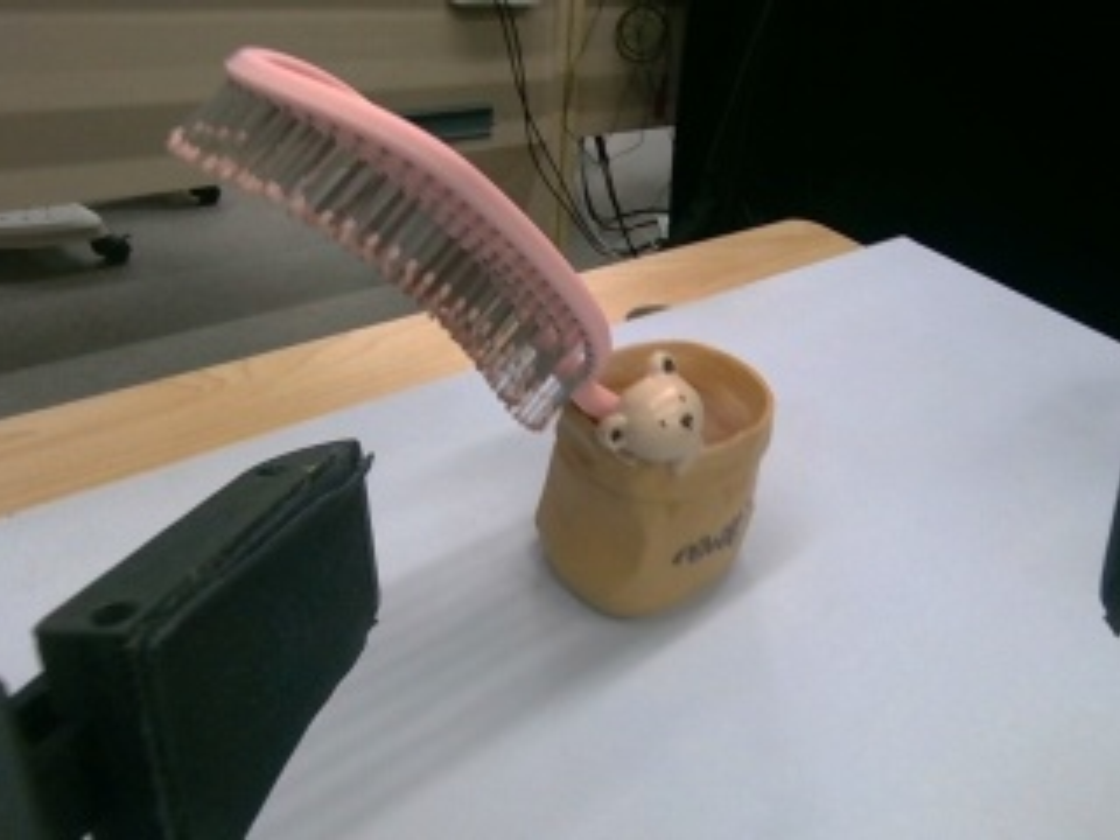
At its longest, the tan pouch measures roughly 11 centimeters.
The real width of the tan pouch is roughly 7 centimeters.
